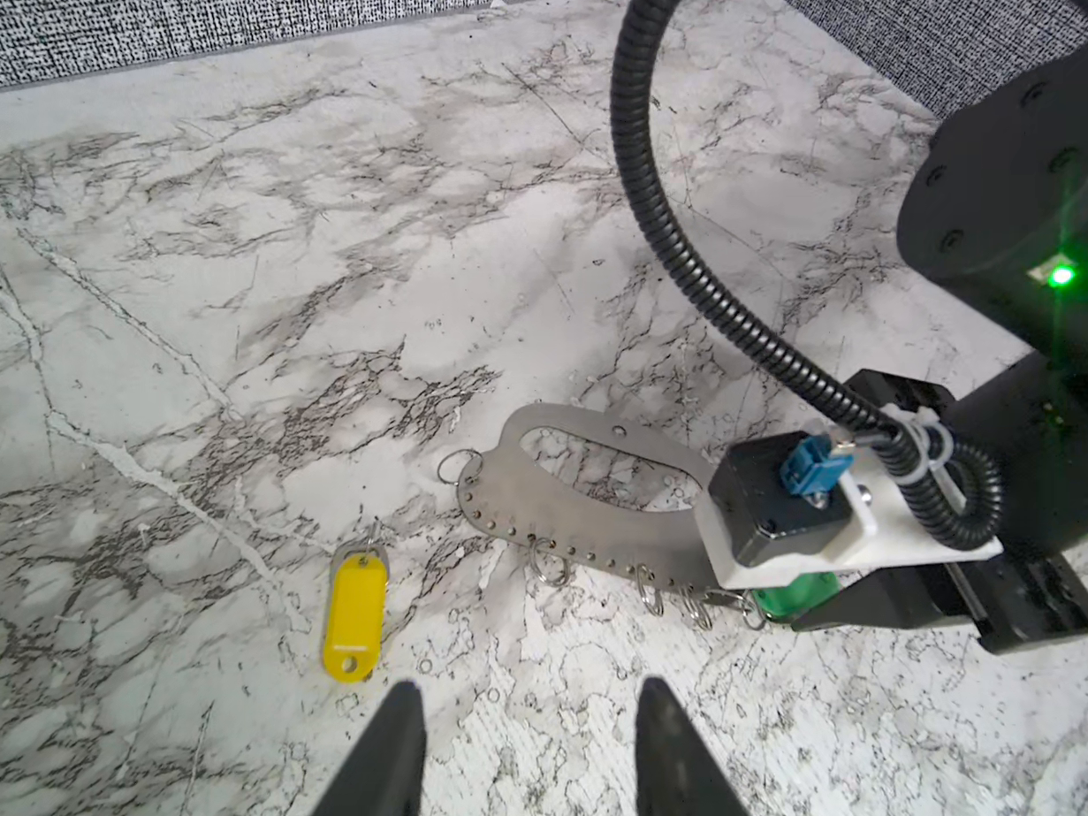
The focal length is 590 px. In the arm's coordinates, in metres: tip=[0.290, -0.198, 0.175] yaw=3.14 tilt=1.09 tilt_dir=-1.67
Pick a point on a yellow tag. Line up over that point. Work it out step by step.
Yellow tag: pixel (355, 604)
Spot straight below the gripper: (439, 783)
Offset right in the image ≈ -0.040 m
Offset up in the image ≈ 0.060 m
Image right, in the arm's axes = (cos(yaw), sin(yaw)) = (cos(3.14), sin(3.14)) = (-1.000, 0.002)
Image up, in the arm's axes = (-sin(yaw), cos(yaw)) = (-0.002, -1.000)
Move = offset right · image right + offset up · image up = -0.040 · (-1.000, 0.002) + 0.060 · (-0.002, -1.000) = (0.040, -0.060) m
Goal = tip + move = (0.290, -0.198) + (0.040, -0.060) = (0.330, -0.258) m
Length of the move = √(0.040² + (-0.060)²) = 0.072 m
Lined up before moving (within 0.02 m)? 0.072 ≥ 0.02, so no
